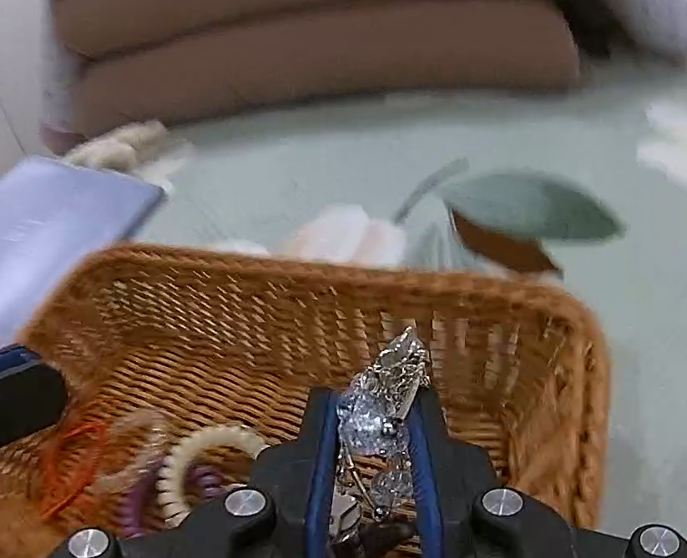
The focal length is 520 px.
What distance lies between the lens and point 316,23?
49.0 cm

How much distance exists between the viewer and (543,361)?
0.20 meters

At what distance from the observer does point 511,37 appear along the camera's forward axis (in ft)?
1.51

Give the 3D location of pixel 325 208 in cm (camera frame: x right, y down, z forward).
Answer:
(-1.4, -5.4, 39.8)

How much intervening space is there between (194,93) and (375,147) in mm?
236

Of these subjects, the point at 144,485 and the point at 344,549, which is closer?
the point at 344,549

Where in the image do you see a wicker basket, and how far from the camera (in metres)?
[219, 312], 0.272 metres

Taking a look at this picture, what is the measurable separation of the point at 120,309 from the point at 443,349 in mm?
198

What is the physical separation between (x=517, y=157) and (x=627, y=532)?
310 millimetres

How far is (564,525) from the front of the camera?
73 millimetres

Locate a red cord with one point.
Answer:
(69, 454)

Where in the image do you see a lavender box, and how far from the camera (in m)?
(11,255), 0.370 m

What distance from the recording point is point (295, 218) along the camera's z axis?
0.39 m

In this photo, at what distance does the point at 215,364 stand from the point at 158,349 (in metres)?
0.04

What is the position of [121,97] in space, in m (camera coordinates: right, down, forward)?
(-0.273, -0.220, 0.561)

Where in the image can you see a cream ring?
[194,454]

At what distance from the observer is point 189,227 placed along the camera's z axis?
41.6 centimetres

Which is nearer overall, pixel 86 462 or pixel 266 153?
pixel 86 462

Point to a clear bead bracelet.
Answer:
[135,447]

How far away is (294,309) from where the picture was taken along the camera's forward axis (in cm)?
25.0

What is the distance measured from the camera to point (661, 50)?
1.620 feet

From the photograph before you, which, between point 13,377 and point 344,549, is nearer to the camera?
point 13,377
